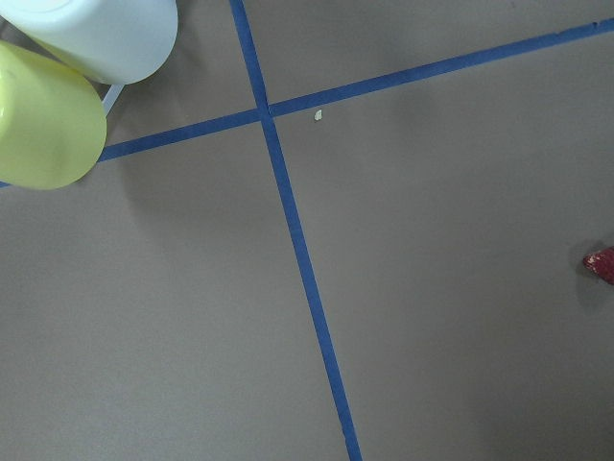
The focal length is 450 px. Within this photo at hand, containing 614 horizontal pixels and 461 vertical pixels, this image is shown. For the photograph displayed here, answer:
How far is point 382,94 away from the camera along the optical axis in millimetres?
337

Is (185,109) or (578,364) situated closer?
(185,109)

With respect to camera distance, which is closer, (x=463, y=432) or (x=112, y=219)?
(x=112, y=219)

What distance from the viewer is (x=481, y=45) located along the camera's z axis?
0.338 meters

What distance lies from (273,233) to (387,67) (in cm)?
15.2

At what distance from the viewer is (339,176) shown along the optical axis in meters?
0.340

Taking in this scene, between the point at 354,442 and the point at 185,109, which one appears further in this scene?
the point at 354,442

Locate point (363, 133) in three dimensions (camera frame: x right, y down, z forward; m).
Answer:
(0.042, -0.075, 0.338)

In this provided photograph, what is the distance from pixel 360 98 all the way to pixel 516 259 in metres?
0.175

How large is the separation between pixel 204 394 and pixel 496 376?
9.07 inches

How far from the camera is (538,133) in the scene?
1.128ft

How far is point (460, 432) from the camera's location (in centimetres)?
35.7

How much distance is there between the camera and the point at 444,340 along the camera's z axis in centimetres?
35.1

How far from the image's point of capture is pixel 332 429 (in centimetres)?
35.2

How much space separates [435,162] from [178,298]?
221 mm

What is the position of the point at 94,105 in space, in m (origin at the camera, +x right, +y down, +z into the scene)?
(-0.119, -0.071, 0.249)

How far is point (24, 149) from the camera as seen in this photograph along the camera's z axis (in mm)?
201

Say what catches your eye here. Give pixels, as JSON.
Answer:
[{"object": "strawberry", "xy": [603, 264]}]
